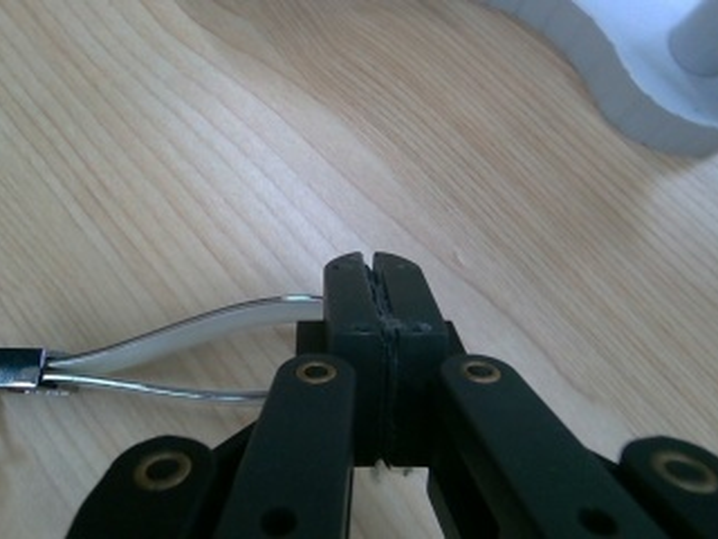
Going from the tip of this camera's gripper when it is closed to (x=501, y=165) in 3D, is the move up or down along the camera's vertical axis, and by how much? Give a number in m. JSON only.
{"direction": "up", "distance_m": 0.038}

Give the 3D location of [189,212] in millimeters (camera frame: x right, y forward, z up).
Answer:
(-48, 134, 16)

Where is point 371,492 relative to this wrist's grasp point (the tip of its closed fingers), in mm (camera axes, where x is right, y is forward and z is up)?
(1, 4, -47)

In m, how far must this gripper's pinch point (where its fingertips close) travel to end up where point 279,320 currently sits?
0.029

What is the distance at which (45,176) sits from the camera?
0.133 meters

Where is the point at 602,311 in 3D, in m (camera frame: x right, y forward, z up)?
(0.068, 0.140, -0.012)

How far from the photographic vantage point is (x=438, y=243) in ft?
0.459

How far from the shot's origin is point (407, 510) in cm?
12.0

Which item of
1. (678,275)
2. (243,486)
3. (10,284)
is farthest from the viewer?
(678,275)

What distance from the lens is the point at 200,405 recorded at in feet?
0.401

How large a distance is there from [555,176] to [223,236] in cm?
10.0

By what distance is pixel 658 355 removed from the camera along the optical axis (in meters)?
0.139

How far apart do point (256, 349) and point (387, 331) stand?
0.059 meters

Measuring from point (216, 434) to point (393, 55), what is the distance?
0.123m

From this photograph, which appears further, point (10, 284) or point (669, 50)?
point (669, 50)

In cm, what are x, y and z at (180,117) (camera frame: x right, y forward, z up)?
(-5.3, 14.2, 4.5)

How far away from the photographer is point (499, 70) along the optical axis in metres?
0.157

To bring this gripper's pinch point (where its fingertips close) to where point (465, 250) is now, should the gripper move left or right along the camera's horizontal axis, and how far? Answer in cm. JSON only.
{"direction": "right", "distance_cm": 2.8}

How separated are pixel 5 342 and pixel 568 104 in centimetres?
17.6

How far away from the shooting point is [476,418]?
63 millimetres

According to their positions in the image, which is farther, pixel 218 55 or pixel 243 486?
pixel 218 55

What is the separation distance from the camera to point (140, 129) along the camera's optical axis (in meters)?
0.139

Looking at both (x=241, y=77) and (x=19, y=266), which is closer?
(x=19, y=266)

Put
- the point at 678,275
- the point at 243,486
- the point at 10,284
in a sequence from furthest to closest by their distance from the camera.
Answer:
the point at 678,275, the point at 10,284, the point at 243,486

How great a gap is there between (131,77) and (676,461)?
0.517 feet

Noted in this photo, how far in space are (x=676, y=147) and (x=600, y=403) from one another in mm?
82

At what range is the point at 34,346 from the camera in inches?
4.76
